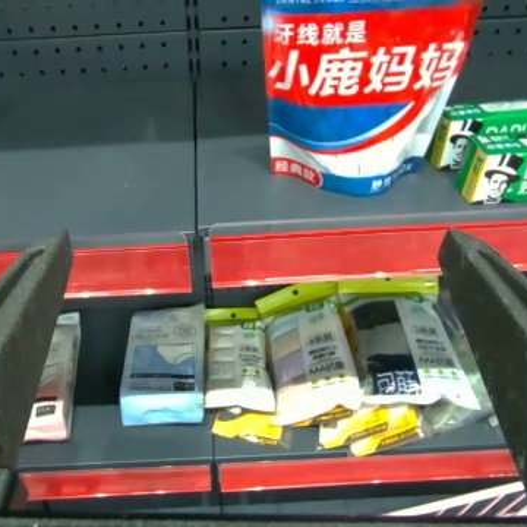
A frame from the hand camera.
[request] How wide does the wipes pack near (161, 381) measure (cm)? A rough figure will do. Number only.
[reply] 12
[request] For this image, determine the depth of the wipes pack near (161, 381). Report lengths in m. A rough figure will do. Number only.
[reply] 0.71
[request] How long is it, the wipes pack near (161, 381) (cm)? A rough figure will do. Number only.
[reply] 18
